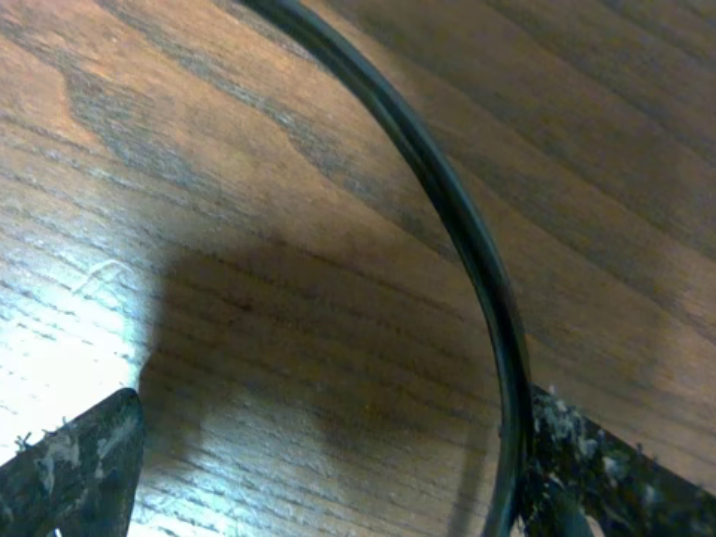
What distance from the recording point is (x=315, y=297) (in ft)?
0.328

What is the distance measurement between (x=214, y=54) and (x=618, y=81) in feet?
0.277

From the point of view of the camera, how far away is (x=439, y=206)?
0.103 meters

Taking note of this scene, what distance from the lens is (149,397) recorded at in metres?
0.096

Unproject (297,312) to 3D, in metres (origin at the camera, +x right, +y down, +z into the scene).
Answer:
(-0.013, 0.009, 0.100)

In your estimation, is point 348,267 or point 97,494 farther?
point 348,267

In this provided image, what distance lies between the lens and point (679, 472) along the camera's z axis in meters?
0.117

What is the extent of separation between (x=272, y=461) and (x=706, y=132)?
0.385 ft

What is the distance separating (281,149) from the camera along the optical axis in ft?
0.316

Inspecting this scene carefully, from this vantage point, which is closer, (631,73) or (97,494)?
(97,494)

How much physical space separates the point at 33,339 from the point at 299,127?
2.69 inches

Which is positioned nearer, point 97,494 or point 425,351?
point 97,494

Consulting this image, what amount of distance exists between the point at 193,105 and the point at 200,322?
4.4 centimetres

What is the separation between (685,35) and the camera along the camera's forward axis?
109mm

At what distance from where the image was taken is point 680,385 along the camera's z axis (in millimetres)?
115

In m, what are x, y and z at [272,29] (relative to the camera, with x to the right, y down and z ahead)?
(-0.017, -0.048, 0.094)

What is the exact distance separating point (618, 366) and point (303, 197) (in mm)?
79

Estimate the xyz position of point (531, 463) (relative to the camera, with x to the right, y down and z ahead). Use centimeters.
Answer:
(3.1, 3.5, 9.0)

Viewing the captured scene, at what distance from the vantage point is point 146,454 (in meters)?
0.097

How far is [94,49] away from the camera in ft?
0.292

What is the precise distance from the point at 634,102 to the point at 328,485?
10.5cm
